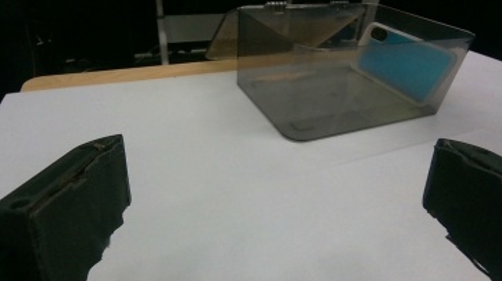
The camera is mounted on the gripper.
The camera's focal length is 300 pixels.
Should the camera swing right or left to bring the phone toward the centre of the view?
Options: left | right
Answer: right
Would cropping away the right half of the photo leave the part of the case seen at x=348, y=65 in it?
Options: yes | no
Answer: no
If the goal is to get the phone nearer the photo's vertical midline, should I tap its left or right side?
Options: left | right
Answer: right
